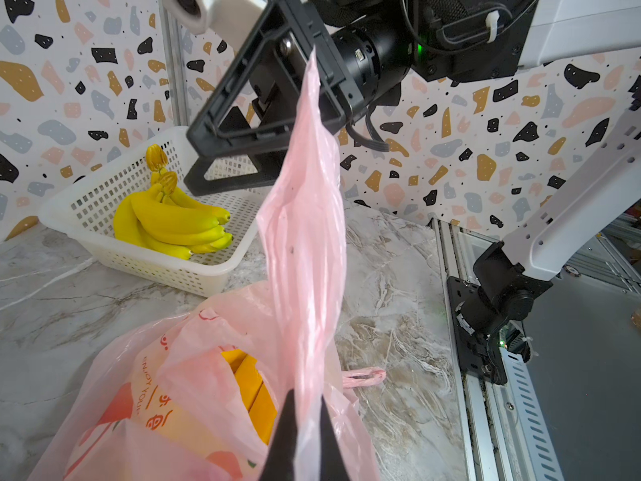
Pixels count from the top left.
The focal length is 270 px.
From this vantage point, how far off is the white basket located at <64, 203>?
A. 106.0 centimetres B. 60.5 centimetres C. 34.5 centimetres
C
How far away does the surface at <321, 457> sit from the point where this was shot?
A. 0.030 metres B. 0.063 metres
B
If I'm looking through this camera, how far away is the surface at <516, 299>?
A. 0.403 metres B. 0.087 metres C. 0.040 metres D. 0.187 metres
A
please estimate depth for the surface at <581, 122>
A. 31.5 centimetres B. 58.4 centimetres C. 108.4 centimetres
B
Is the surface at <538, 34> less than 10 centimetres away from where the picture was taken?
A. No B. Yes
A
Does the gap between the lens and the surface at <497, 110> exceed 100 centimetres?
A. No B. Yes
A
